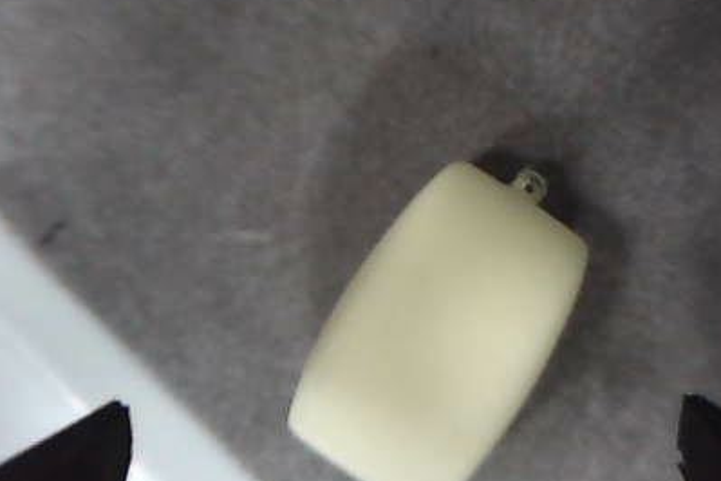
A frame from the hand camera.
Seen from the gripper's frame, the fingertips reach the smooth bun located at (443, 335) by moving 0.6 cm right, 0.3 cm up and 2.4 cm forward.
